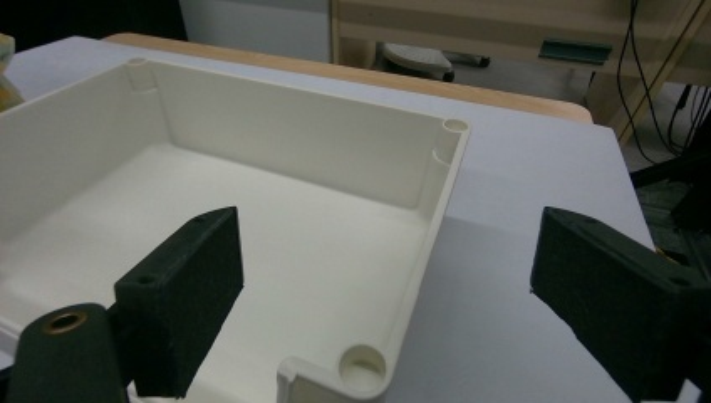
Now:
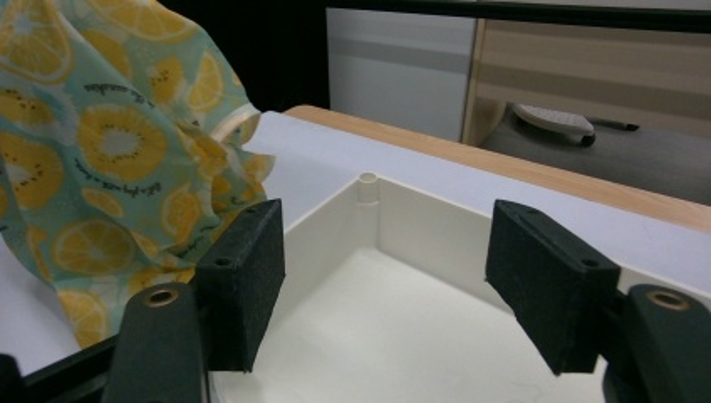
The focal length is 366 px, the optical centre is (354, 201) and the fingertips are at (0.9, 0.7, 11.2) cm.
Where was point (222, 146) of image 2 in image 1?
out of view
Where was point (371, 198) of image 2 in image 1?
[147, 85]
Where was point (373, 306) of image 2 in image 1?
[158, 191]
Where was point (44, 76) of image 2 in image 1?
out of view
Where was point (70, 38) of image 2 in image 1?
out of view
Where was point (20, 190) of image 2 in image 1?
out of view
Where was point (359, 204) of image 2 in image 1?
[135, 92]
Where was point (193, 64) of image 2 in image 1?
out of view
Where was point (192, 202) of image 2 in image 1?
out of view
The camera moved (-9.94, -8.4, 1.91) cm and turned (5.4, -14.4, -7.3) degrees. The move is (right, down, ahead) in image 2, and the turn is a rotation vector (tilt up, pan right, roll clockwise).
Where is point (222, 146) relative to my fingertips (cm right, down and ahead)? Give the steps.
Match in image 1: out of view, so can't triangulate
Depth ≈ 22.4 cm
Right of the camera = (x - centre x) * depth / focal length = (222 - 354) * 22.4 / 366 = -8.1 cm
Down from the camera = (y - centre y) * depth / focal length = (146 - 201) * 22.4 / 366 = -3.4 cm
From the fingertips = (right, down, depth) - fingertips = (-8.1, -3.4, 22.4) - (0.9, 0.7, 11.2) = (-9.0, -4.1, 11.2) cm
Between the fingers? no
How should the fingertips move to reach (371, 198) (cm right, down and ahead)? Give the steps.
Match in image 1: (147, 85)
Lens distortion: small
Corrected for the turn = (147, 85) rotated by (-5.4, 14.4, 7.3) degrees = (271, 114)
Parallax in x = 271 - 371 = -100 px
Pixels from centre = 271 - 354 = -83 px
Depth = (focal length * move right - pixels from centre * move ahead) / parallax = (366 * (-9.94) - (-83) * 1.91) / (-100) = (-3638.04 - (-158.53)) / (-100) = -3479.51 / (-100) = 34.8 cm
Right of the camera = (x - centre x) * depth / focal length = (371 - 354) * 34.8 / 366 = 1.6 cm
Down from the camera = (y - centre y) * depth / focal length = (198 - 201) * 34.8 / 366 = -0.3 cm
From the fingertips = (right, down, depth) - fingertips = (1.6, -0.3, 34.8) - (0.9, 0.7, 11.2) = (0.7, -1.0, 23.6) cm
Between the fingers? no
